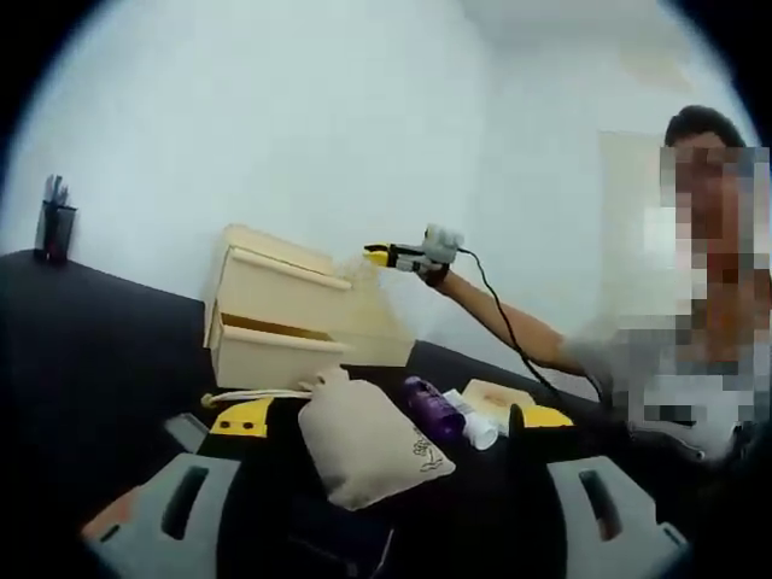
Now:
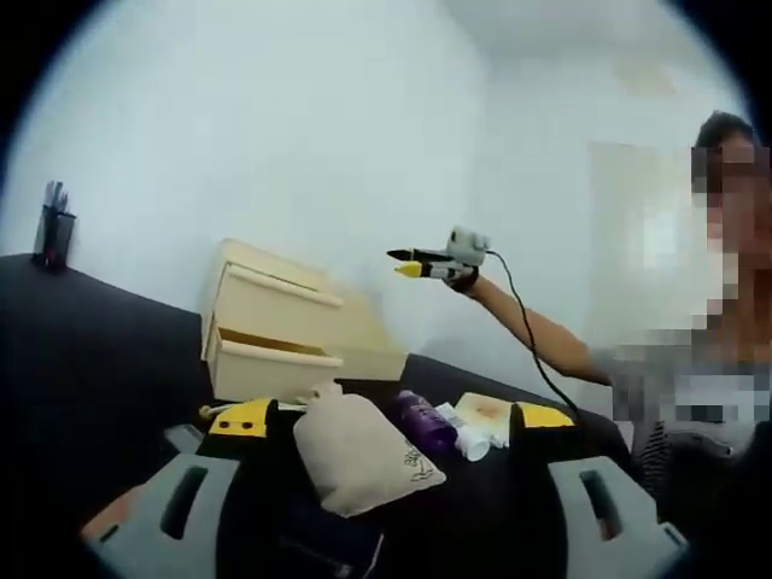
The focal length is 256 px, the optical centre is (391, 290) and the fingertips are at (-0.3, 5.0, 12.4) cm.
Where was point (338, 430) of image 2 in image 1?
[344, 418]
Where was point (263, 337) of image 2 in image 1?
[267, 321]
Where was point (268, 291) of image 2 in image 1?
[272, 274]
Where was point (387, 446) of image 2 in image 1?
[395, 436]
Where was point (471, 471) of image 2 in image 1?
[479, 460]
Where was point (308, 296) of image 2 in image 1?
[313, 279]
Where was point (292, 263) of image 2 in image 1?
[297, 247]
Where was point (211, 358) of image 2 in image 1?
[214, 345]
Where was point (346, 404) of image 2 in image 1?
[352, 392]
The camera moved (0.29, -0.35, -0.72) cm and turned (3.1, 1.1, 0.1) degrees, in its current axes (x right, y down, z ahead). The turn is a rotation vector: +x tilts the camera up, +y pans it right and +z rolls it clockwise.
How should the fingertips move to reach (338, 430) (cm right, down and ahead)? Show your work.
In image 1: (344, 418)
Lens distortion: too large to triangulate
Depth by eye ≈ 13.6 cm
Right of the camera ≈ -3.2 cm
Down from the camera ≈ 8.5 cm
Offset = (right, down, depth) − fingertips = (-3.2, 8.5, 13.6) − (-0.3, 5.0, 12.4) = (-2.9, 3.5, 1.2) cm
Between the fingers? no
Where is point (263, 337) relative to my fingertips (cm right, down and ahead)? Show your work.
In image 1: (267, 321)
Lens distortion: small
With the camera's turn undone = (267, 321) rotated by (-3.1, -1.1, -0.1) degrees = (260, 336)
Shift in x = 260 − 263 = -3 px, too small to triangulate
Depth by eye ≈ 22.7 cm
Right of the camera ≈ -12.6 cm
Down from the camera ≈ 4.6 cm
Offset = (right, down, depth) − fingertips = (-12.6, 4.6, 22.7) − (-0.3, 5.0, 12.4) = (-12.3, -0.4, 10.3) cm
Between the fingers? no
